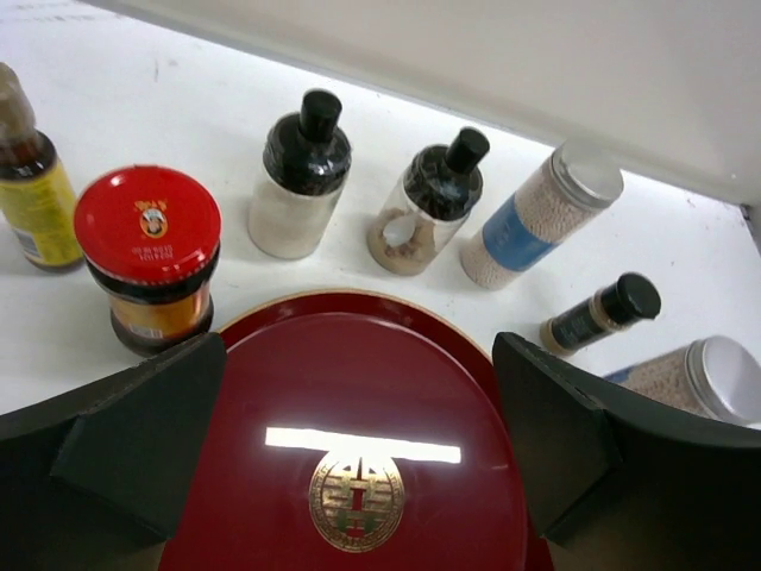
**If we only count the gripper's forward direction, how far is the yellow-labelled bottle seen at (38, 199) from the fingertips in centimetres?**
12.3 cm

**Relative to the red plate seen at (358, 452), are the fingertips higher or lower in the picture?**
higher

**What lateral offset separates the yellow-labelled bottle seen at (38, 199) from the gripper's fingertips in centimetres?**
left by 18.3 cm

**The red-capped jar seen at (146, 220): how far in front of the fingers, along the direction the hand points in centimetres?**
8.6 cm

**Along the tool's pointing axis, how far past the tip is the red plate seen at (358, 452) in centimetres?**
4.3 cm

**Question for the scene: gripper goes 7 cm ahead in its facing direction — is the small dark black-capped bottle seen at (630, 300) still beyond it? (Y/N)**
Y

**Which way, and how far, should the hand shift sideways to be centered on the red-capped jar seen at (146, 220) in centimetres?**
left by 10.4 cm

